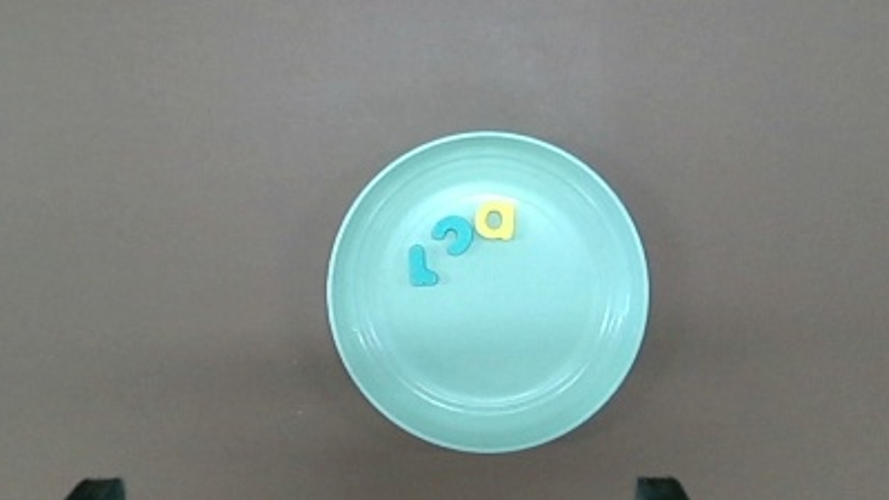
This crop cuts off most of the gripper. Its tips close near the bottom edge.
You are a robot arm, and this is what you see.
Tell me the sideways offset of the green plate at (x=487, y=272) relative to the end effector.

right: 4.1 centimeters

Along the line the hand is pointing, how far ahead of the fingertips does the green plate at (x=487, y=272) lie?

approximately 38.3 centimeters

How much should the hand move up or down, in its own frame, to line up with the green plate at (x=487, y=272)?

down: 3.5 centimeters

